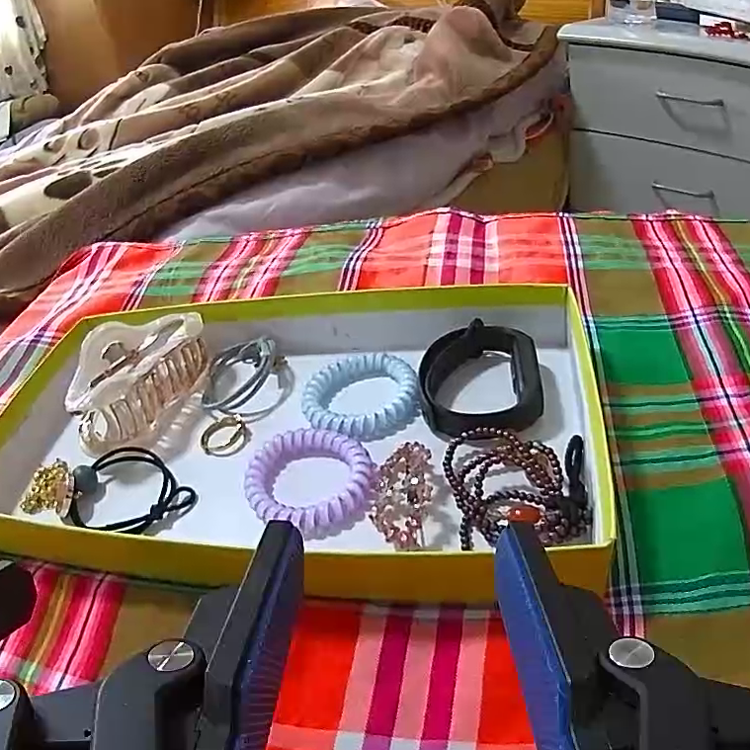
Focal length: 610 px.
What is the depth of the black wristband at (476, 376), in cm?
26.9
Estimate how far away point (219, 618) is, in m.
0.09
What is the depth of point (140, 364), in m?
0.27
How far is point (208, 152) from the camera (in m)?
0.62
